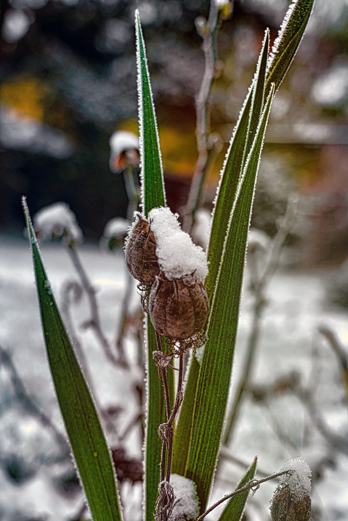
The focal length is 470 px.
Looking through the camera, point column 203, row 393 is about 21.1 cm away.
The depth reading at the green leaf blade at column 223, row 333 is 20.6 cm.
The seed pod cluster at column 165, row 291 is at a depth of 15.9 cm.
